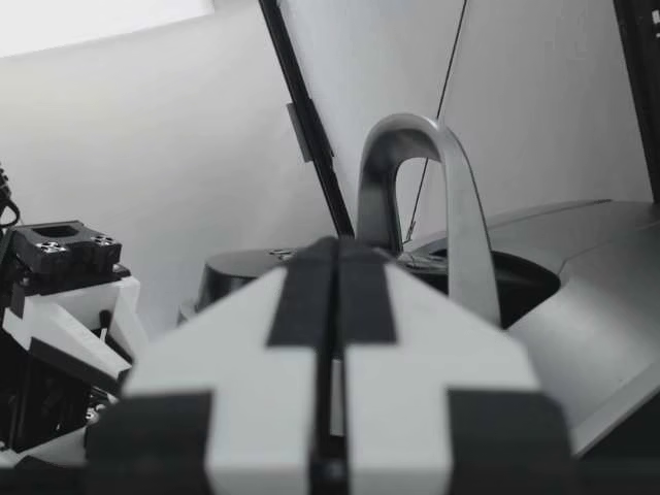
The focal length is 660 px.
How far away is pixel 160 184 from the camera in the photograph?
0.993 meters

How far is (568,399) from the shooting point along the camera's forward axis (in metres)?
0.239

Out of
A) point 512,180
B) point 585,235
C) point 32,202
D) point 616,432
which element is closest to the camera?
point 616,432

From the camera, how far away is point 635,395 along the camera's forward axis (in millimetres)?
225

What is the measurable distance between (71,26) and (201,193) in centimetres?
29.7

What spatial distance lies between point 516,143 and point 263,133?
0.557 meters

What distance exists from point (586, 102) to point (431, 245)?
15.5cm

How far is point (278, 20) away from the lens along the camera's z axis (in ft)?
2.965

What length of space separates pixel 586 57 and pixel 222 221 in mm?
686

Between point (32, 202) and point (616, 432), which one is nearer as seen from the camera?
point (616, 432)

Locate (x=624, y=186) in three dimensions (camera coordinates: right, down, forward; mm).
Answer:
(196, -47, 432)

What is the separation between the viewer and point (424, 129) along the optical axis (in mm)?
286

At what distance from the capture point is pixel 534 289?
30.5 cm

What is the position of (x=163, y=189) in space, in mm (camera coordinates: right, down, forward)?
(-248, -102, 995)

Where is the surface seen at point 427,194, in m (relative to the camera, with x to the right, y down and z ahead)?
(0.108, -0.068, 0.710)

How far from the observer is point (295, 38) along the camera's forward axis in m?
0.891

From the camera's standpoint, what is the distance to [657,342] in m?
0.238

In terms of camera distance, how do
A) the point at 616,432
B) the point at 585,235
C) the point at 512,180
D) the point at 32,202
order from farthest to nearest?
the point at 32,202, the point at 512,180, the point at 585,235, the point at 616,432

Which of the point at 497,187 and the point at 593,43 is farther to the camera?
the point at 497,187

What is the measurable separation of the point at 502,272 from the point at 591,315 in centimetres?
6.9

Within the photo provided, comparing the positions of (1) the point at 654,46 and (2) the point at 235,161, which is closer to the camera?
(1) the point at 654,46

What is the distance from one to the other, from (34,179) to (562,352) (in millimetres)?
878

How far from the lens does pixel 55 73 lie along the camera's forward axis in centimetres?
93.8
